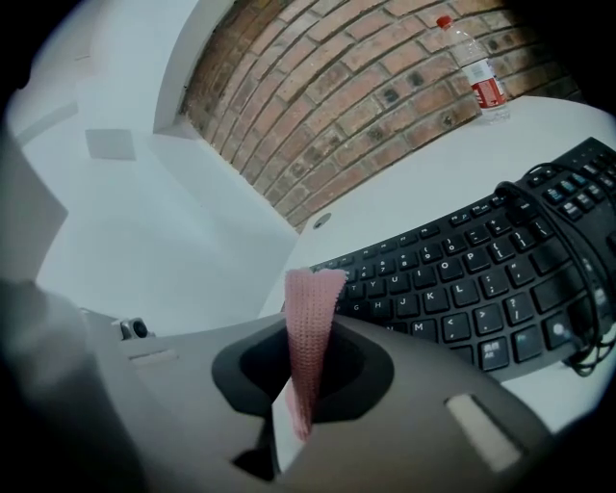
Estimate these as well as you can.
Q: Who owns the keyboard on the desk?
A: I can't tell from the photo who owns the keyboard.
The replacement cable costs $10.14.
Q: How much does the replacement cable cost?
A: The replacement cable costs $10.14.
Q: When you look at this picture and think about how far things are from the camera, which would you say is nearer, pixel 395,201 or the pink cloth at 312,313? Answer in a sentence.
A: The pink cloth at 312,313 is closer.
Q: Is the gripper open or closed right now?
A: The gripper looks closed, or nearly so, around a strip of pink fabric.
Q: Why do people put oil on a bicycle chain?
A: Oil reduces friction and helps protect the chain from wear and rust.
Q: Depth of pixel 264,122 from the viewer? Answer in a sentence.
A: Its depth is about 35.4 cm.
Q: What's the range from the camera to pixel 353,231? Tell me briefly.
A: 25.9 cm from the camera.
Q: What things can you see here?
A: Keyboard, cable, plastic bottle, pink cloth, desk, brick wall, gripper
